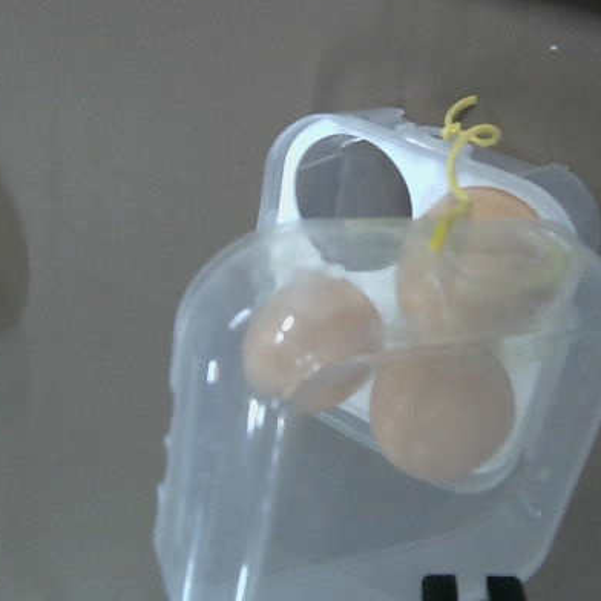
<question>Where in the image do you see any eggs, and how far from the camera (in centimetres)?</question>
<answer>(442, 410), 19.6 cm</answer>
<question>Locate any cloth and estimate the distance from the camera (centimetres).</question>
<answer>no cloth in view</answer>
